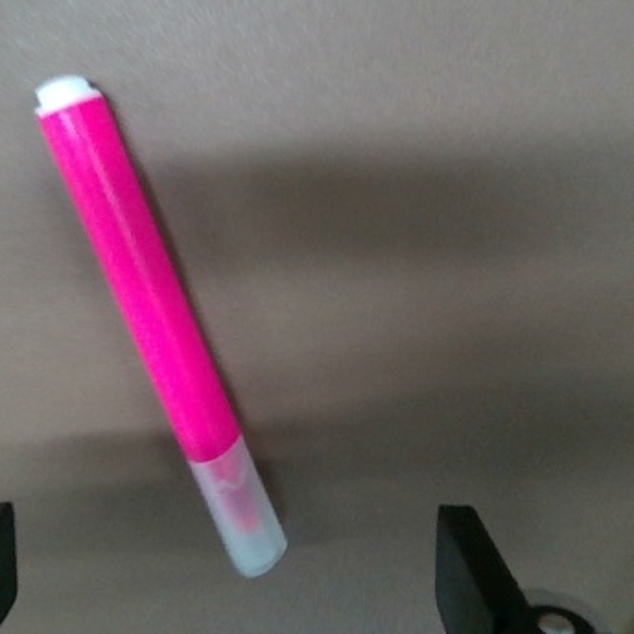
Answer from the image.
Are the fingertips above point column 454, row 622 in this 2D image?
Yes
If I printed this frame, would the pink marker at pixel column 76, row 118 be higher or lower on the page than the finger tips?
Higher
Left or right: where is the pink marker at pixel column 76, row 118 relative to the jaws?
Left
